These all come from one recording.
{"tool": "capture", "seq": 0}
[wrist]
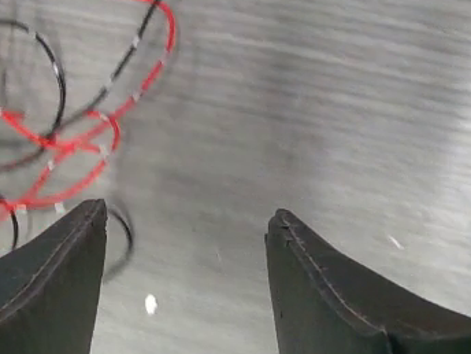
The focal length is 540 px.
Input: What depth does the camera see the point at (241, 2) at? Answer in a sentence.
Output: It's roughly 15.6 centimetres from the lens.
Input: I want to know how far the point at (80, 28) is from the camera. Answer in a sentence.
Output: I'd estimate 16.2 centimetres.
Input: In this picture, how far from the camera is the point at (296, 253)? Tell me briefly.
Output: Around 11.1 centimetres.
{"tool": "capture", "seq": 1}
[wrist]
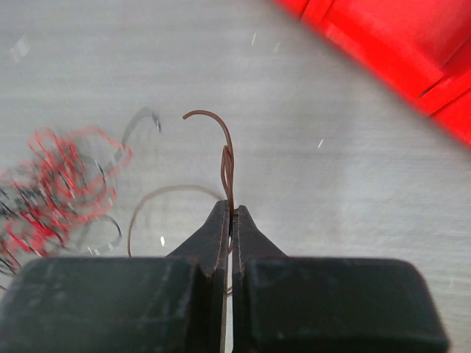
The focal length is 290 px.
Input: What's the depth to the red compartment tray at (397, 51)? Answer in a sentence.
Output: The camera is 19.3 centimetres from the red compartment tray at (397, 51).
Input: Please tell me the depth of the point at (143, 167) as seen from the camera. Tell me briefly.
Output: Somewhere near 27.6 centimetres.
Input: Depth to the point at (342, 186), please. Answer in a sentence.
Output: It's about 24.9 centimetres away.
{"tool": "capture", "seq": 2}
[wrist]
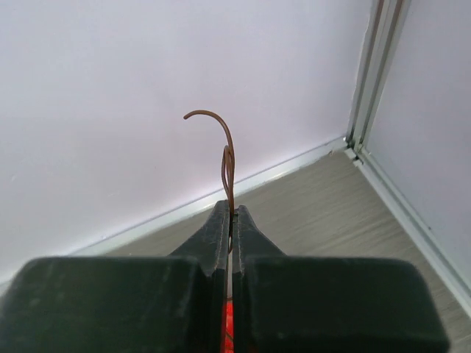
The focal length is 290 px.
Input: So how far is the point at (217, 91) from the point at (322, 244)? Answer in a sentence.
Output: It's about 28.7 centimetres.
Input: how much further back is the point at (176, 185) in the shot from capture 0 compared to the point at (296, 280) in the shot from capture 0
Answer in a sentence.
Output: The point at (176, 185) in the shot from capture 0 sits 5.9 centimetres further back.
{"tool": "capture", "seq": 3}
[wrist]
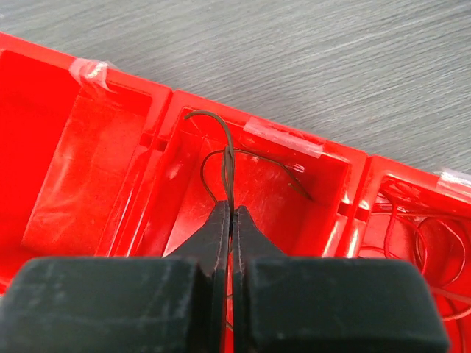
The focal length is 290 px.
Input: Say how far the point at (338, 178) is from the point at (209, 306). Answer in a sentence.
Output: I get 13.3 centimetres.
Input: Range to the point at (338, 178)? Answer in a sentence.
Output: I'd say 16.7 centimetres.
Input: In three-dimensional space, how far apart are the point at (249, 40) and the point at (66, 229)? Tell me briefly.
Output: ~22.8 centimetres
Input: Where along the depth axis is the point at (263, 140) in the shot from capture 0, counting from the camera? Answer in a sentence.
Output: The point at (263, 140) in the shot from capture 0 sits about 16.5 centimetres away.
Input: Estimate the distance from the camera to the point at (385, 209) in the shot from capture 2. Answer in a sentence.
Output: The camera is 47.2 centimetres from the point at (385, 209) in the shot from capture 2.
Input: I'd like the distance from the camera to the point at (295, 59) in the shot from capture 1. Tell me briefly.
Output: Looks like 24.7 centimetres.
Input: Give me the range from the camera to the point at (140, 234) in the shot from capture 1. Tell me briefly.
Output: Somewhere near 28.2 centimetres.
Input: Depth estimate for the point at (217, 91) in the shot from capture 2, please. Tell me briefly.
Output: Estimated at 37.8 centimetres.
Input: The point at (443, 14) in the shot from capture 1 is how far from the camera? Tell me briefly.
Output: About 22.3 centimetres from the camera.
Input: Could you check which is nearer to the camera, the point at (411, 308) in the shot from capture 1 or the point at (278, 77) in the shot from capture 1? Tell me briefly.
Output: The point at (411, 308) in the shot from capture 1.
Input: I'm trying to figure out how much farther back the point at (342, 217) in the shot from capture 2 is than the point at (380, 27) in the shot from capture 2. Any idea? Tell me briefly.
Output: 11.3 centimetres farther.
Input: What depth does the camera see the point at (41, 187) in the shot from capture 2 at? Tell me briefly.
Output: About 39.8 centimetres from the camera.
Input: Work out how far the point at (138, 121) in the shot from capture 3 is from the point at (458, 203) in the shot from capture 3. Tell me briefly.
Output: About 23.6 centimetres, straight-line.
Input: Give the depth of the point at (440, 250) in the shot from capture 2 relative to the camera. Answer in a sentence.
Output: I'd say 42.5 centimetres.
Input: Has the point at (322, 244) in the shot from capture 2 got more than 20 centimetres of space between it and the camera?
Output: yes
